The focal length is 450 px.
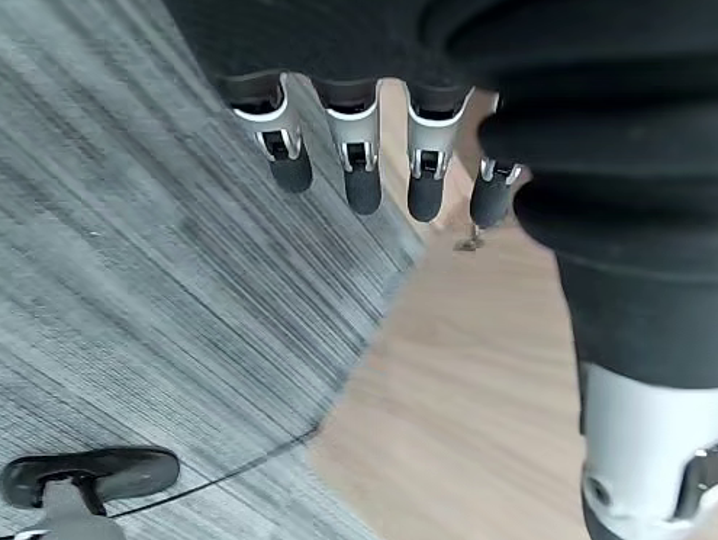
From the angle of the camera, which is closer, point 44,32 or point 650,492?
point 650,492

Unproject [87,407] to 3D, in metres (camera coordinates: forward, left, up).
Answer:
(0.589, 0.342, -0.176)

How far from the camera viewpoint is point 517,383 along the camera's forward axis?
45.6 centimetres

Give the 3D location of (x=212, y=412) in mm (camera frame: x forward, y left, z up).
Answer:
(652, 210, -207)

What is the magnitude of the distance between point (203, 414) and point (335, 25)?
0.659 m

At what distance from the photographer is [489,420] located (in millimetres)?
455

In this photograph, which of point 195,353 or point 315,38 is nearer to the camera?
point 315,38

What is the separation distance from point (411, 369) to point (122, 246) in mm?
396

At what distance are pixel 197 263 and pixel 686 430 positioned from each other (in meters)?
0.631

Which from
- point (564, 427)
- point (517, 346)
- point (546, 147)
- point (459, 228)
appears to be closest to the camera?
point (546, 147)

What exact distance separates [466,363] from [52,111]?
0.549m

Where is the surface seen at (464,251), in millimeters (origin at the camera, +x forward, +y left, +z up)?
(669, -158, 26)

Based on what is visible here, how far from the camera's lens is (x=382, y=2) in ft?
0.218

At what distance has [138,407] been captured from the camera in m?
0.613

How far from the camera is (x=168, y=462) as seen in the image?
0.619m

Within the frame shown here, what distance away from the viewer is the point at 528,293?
0.521 meters

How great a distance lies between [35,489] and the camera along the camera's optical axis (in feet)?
1.782

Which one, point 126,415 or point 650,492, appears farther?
point 126,415

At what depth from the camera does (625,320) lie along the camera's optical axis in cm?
6.0

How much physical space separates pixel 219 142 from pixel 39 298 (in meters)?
0.286

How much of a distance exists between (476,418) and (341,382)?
1.044 ft

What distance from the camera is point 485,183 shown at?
0.509ft

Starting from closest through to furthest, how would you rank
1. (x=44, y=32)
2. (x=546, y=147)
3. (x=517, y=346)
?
1. (x=546, y=147)
2. (x=517, y=346)
3. (x=44, y=32)
